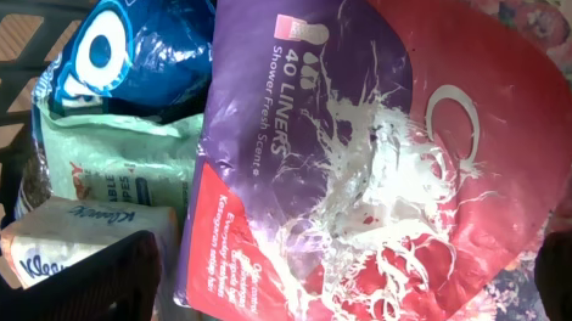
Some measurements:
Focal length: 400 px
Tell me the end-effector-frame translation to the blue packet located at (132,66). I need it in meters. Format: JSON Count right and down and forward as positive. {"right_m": -0.075, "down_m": -0.026, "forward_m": 0.062}
